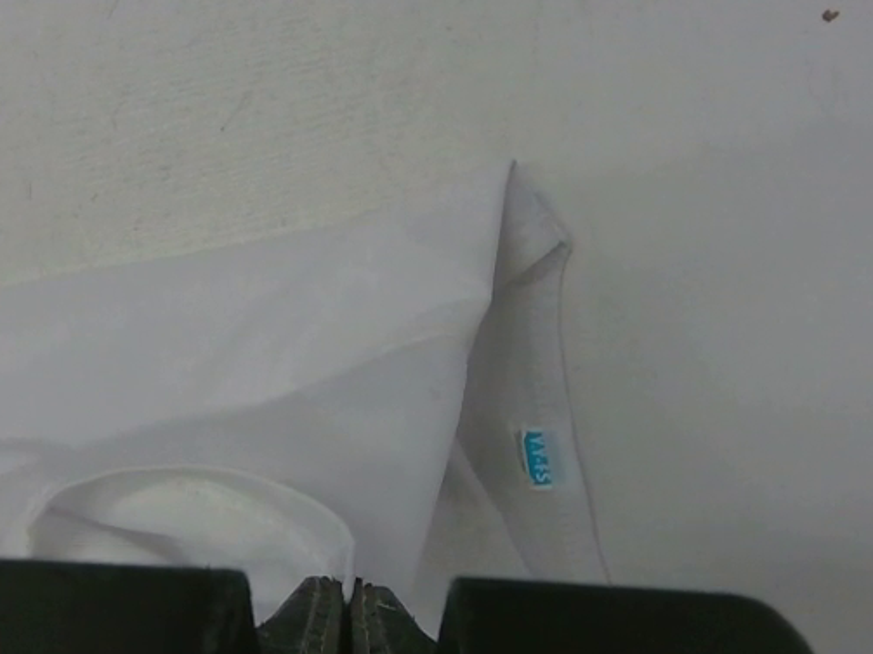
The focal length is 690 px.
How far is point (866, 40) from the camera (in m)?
0.27
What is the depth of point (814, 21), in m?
0.27
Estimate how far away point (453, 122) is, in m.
0.29
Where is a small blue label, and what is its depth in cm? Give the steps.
Pixel: (535, 457)
Edge pixels: (532, 431), (542, 487)
Size in pixels = sqrt((542 - 532)^2 + (487 - 431)^2) = 57 px
Real size ≈ 2.1 cm
Depth = focal length * real size / size in pixels = 690 * 2.1 / 57 = 25.4 cm
